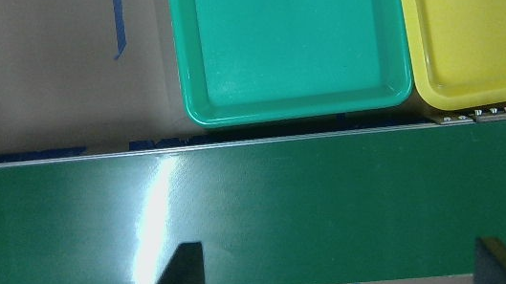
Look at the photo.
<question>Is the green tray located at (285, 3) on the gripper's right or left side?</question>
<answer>Confirmed: left.</answer>
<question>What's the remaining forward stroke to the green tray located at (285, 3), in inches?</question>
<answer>Around 13.9 in to go.</answer>
